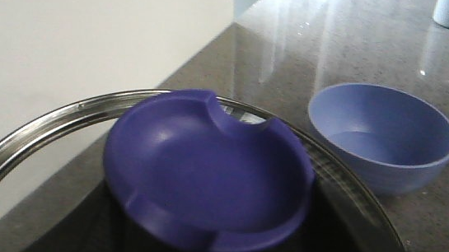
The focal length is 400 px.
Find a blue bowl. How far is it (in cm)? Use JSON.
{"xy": [388, 134], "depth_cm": 49.3}
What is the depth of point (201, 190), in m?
0.114
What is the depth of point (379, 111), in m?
0.495
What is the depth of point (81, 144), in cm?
46.2
